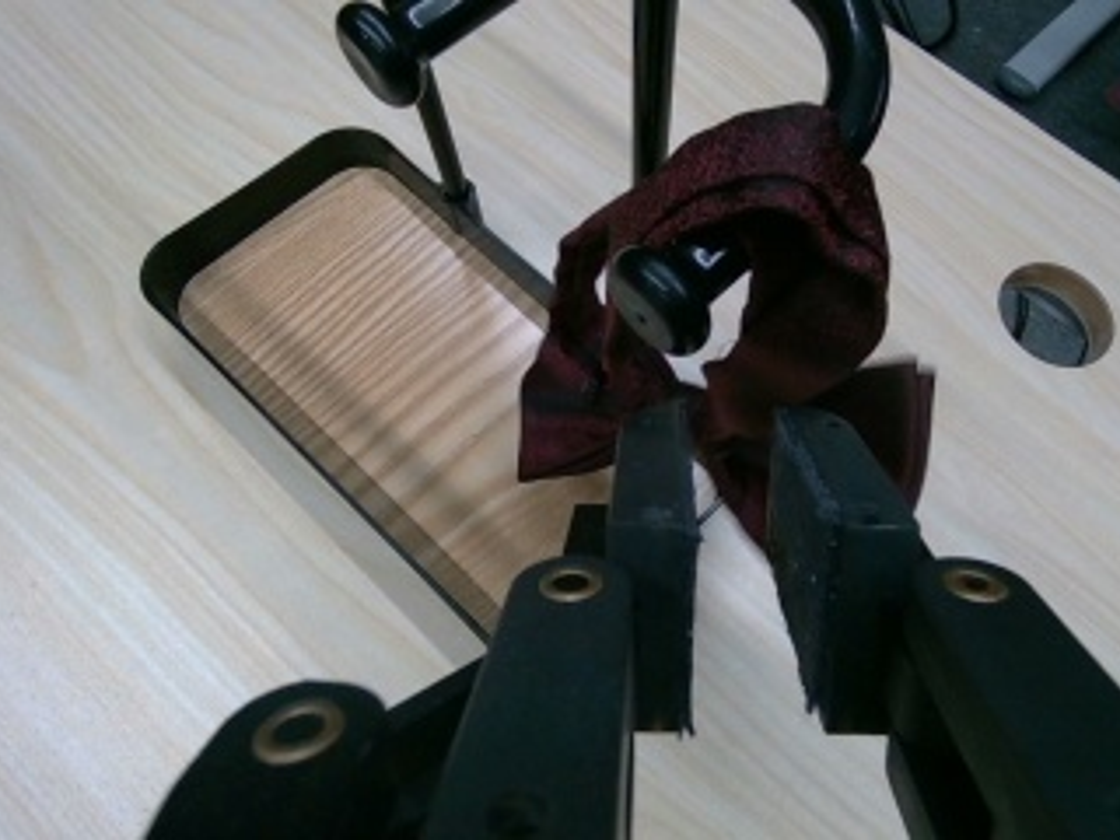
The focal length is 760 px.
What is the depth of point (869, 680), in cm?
7.9
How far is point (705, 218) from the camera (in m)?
0.099
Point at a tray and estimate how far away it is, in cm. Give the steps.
Pixel: (327, 330)
Endpoints: (306, 456), (512, 252)
Apparent span = √((512 - 306)² + (456 - 252)²) = 290 px
True span ≈ 10.3 cm
Distance from the camera = focal length · true span / apparent span = 760 · 10.3 / 290 = 27.0 cm
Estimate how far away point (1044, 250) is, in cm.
32.7
